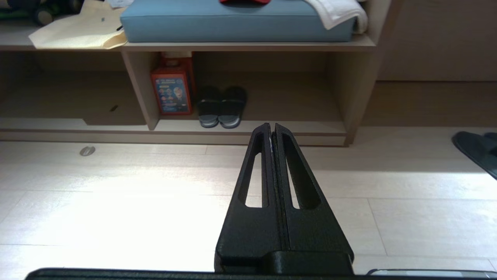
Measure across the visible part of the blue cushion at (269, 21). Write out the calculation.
Actual span: about 69.6 cm
Endpoints: (121, 21), (354, 21)
Apparent span = 354 - 121 = 233 px
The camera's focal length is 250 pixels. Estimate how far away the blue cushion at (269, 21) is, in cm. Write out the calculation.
Depth = focal length * actual span / apparent span = 250 * 69.6 / 233 = 74.7 cm
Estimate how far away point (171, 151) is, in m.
1.036
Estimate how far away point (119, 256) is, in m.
0.727
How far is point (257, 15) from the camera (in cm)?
73.7
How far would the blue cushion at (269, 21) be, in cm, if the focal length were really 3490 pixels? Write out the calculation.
Depth = focal length * actual span / apparent span = 3490 * 69.6 / 233 = 1042.5 cm
